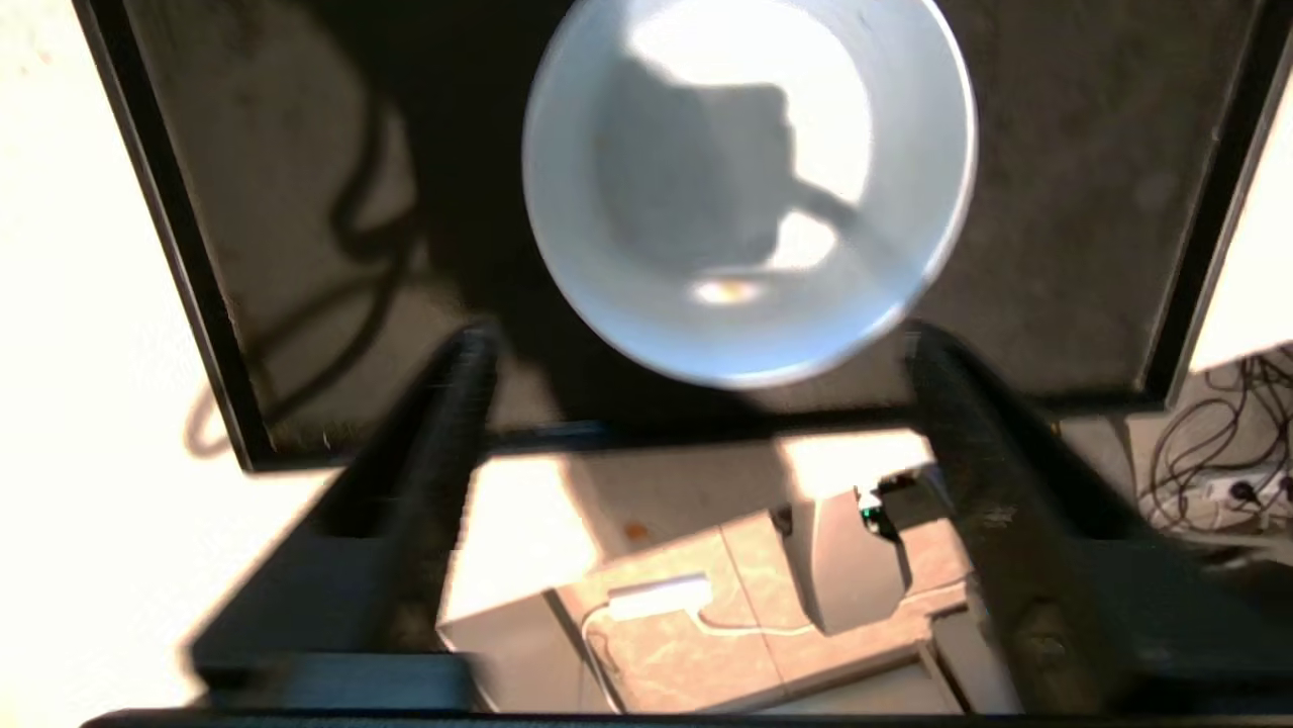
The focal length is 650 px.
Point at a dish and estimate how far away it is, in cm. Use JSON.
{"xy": [750, 187], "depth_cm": 22.2}
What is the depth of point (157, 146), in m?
0.195
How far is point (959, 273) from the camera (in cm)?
24.2
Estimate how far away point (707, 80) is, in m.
0.205
